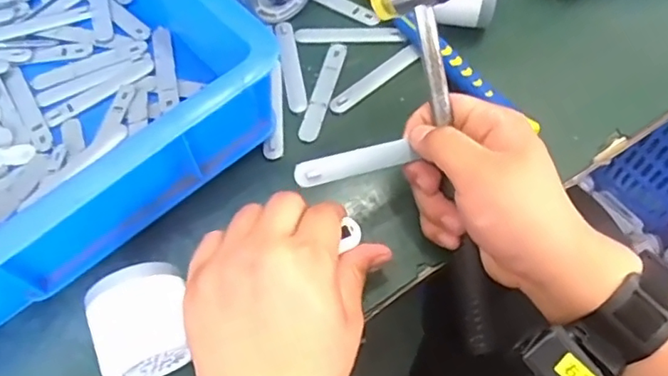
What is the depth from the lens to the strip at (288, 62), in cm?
46.3
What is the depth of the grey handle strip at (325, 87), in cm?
45.2
